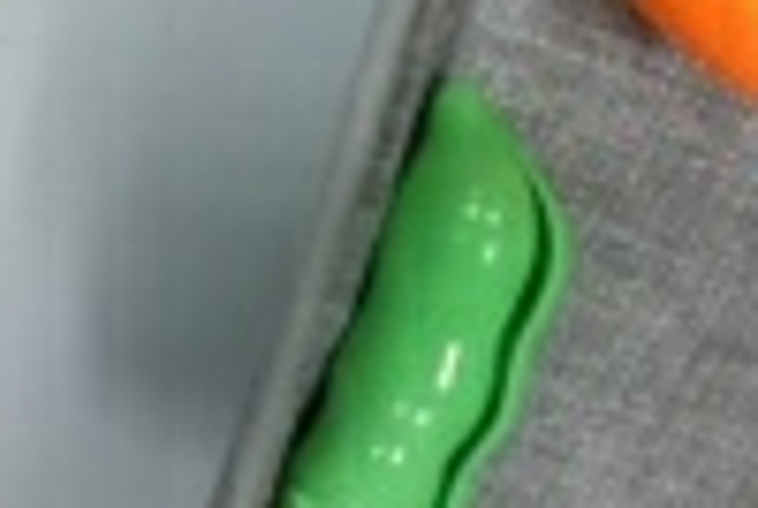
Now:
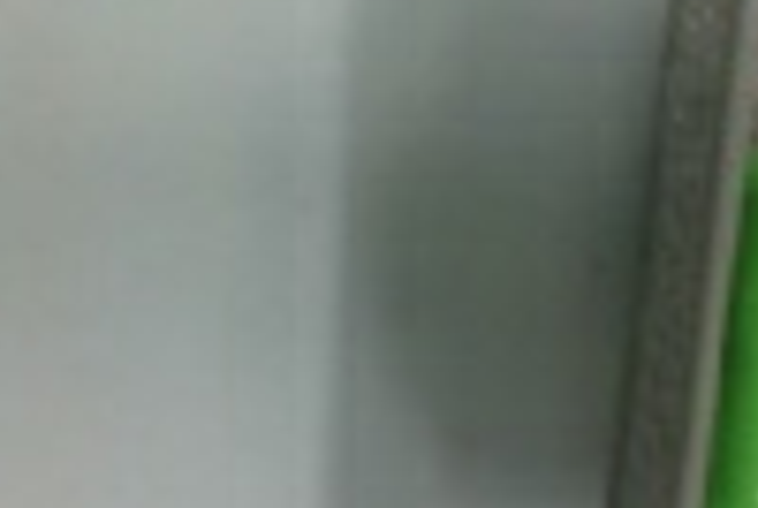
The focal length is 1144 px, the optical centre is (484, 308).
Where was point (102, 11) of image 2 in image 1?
out of view
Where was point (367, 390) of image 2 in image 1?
[27, 271]
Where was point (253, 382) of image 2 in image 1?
out of view
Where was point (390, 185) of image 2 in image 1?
[100, 48]
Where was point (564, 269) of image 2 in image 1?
[280, 192]
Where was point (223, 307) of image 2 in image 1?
out of view
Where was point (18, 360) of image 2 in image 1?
out of view
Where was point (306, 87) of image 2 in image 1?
out of view
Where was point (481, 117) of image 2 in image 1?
[220, 1]
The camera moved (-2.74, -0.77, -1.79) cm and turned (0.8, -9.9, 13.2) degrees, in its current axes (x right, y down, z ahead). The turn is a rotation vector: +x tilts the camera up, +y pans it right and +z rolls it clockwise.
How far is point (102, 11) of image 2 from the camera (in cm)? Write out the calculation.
Same point in image 1: out of view, so can't triangulate
Depth ≈ 27.3 cm
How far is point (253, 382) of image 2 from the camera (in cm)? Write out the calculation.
Same point in image 1: out of view, so can't triangulate
Depth ≈ 30.4 cm
